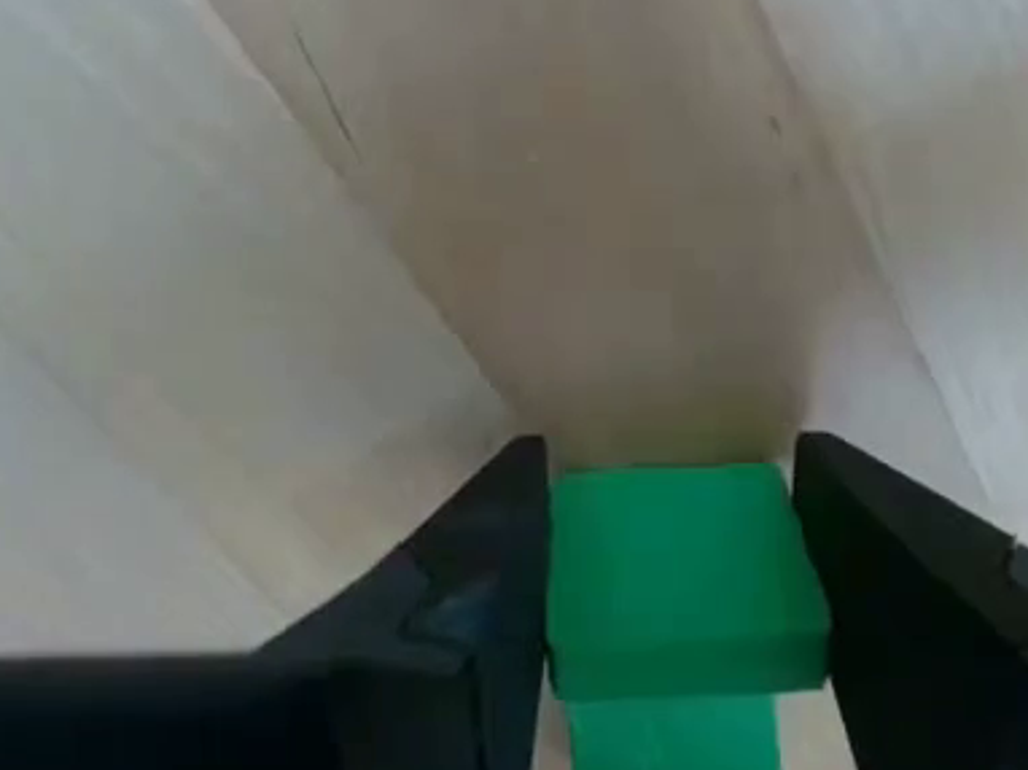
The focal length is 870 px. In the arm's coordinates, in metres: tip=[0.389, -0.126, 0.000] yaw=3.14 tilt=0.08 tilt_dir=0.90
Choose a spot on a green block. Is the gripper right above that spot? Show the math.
Green block: at (684, 601)
Spot straight below the gripper: (664, 495)
Offset right in the image ≈ 0.002 m
Offset up in the image ≈ 0.001 m
Image right, in the arm's axes = (cos(yaw), sin(yaw)) = (cos(3.14), sin(3.14)) = (-1.000, 0.002)
Image up, in the arm's axes = (-sin(yaw), cos(yaw)) = (-0.002, -1.000)
Move = offset right × image right + offset up × image up = 0.002 × (-1.000, 0.002) + 0.001 × (-0.002, -1.000) = (-0.002, -0.001) m
New position = tip + move = (0.389, -0.126) + (-0.002, -0.001) = (0.387, -0.127) m
Distance to move = √((-0.002)² + (-0.001)²) = 0.002 m
Lined up (within 0.02 m)? 0.002 < 0.02, so yes
